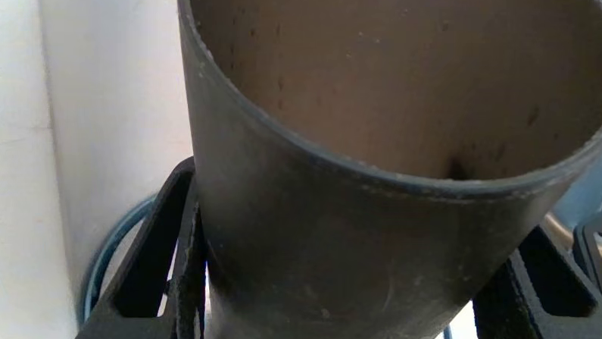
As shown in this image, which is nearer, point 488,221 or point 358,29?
point 488,221

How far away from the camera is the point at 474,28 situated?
0.140 metres

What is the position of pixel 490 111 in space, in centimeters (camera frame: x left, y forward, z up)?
(-5.3, 14.0, 1.6)

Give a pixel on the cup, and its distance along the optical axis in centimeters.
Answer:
(345, 274), 9.7 centimeters

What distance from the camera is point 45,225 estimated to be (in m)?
0.127

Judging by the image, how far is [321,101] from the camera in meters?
0.173

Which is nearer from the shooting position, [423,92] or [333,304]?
[333,304]

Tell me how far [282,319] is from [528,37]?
94 mm

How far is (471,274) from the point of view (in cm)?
10.4

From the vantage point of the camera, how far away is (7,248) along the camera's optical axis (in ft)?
0.404

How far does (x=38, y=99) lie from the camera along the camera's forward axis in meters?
0.106

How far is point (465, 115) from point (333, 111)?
47mm

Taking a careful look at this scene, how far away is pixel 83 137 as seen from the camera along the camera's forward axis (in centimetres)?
12.7

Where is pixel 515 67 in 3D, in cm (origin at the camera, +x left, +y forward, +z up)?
(-5.6, 13.0, 2.7)

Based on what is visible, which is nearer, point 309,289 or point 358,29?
point 309,289

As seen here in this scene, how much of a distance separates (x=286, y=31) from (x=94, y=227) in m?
0.085

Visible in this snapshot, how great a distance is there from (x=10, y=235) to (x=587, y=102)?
0.139 m

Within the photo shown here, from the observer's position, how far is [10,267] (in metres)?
0.128
